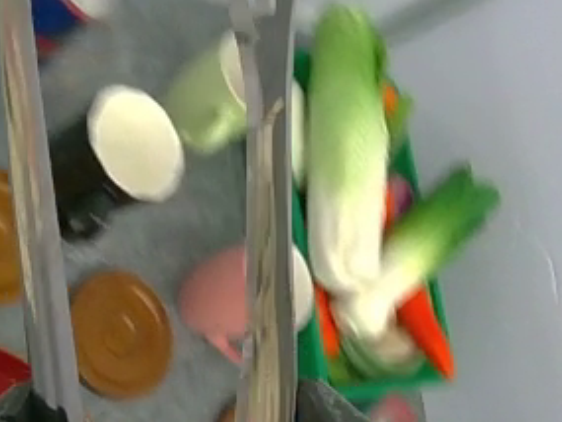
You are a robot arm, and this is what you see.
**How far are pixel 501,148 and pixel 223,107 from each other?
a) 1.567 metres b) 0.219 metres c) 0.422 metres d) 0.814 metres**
c

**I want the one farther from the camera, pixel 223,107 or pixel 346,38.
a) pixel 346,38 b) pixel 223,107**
a

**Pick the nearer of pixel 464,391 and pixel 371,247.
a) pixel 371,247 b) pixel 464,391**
a

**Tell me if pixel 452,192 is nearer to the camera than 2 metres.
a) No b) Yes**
b

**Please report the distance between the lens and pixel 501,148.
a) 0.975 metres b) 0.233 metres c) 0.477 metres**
a

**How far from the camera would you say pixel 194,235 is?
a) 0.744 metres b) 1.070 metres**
a

